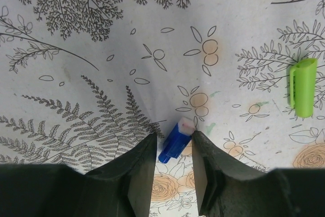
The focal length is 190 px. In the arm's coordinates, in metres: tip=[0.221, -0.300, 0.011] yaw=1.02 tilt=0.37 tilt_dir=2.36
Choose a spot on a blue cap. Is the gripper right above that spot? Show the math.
Blue cap: pixel (176, 141)
Going straight down, the gripper lands at: (174, 135)
Error right in the image ≈ 0.001 m
Error up in the image ≈ -0.002 m
Image right, in the arm's axes = (cos(yaw), sin(yaw)) = (cos(1.02), sin(1.02)) = (0.523, 0.852)
Image up, in the arm's axes = (-sin(yaw), cos(yaw)) = (-0.852, 0.523)
Move = error right * image right + error up * image up = 0.001 * (0.523, 0.852) + (-0.002) * (-0.852, 0.523) = (0.002, 0.000) m
New position = tip + move = (0.221, -0.300) + (0.002, 0.000) = (0.223, -0.300) m
Distance to move = sqrt(0.002^2 + 0.000^2) = 0.002 m
Lined up (within 0.02 m)? 0.002 < 0.02, so yes
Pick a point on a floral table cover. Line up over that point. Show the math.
Floral table cover: pixel (89, 49)
Going straight down, the gripper lands at: (174, 135)
Error right in the image ≈ -0.050 m
Error up in the image ≈ 0.064 m
Image right, in the arm's axes = (cos(yaw), sin(yaw)) = (cos(1.02), sin(1.02)) = (0.523, 0.852)
Image up, in the arm's axes = (-sin(yaw), cos(yaw)) = (-0.852, 0.523)
Move = error right * image right + error up * image up = -0.050 * (0.523, 0.852) + 0.064 * (-0.852, 0.523) = (-0.081, -0.009) m
New position = tip + move = (0.221, -0.300) + (-0.081, -0.009) = (0.140, -0.309) m
Distance to move = sqrt((-0.081)^2 + (-0.009)^2) = 0.081 m
Lined up already (within 0.02 m)? 0.081 >= 0.02, so no
